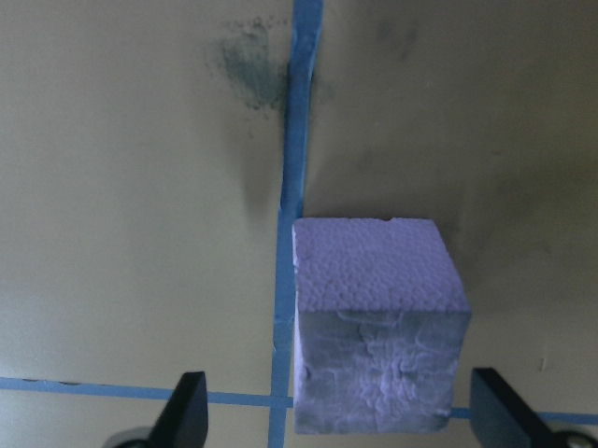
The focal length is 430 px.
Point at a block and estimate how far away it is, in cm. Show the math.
Location: (383, 312)
Edge pixels: (296, 326), (468, 325)
Apparent span = √((468 - 296)² + (326 - 325)²) = 172 px
Real span ≈ 5.5 cm
Depth = focal length × real span / apparent span = 430 × 5.5 / 172 = 13.8 cm
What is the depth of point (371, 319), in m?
0.137
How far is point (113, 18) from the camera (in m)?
0.147
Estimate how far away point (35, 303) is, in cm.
21.4
